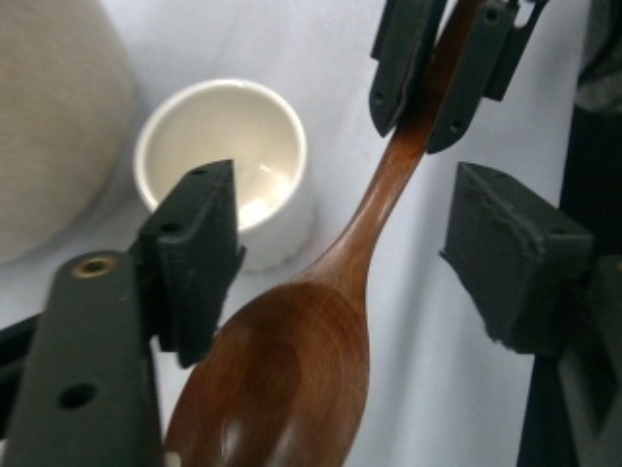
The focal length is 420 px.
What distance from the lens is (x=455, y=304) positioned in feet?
0.652

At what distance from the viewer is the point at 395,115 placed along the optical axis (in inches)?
5.05

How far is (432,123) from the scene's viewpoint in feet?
0.417

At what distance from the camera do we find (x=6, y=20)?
0.133 meters

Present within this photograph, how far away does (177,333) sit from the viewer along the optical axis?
0.083m

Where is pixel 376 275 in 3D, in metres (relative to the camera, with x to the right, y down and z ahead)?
(0.032, 0.020, 0.206)

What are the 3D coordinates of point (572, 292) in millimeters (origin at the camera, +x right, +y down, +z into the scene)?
(46, 11, 74)

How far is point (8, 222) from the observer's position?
174 mm

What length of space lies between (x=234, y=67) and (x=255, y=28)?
3.0 centimetres

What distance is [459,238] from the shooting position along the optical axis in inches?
4.19

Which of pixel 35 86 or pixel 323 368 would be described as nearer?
pixel 323 368

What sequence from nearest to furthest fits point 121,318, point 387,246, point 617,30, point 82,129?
point 121,318 < point 82,129 < point 387,246 < point 617,30

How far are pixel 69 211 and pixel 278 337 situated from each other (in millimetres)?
146

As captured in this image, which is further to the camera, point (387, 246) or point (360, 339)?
point (387, 246)

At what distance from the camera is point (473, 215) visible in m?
0.098

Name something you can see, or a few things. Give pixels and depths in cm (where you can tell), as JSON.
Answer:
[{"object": "brown wooden spoon", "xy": [292, 370], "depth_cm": 9.8}, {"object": "small white empty cup", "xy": [224, 154]}]

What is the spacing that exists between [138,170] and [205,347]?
9.0 cm

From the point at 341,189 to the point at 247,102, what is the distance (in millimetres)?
73
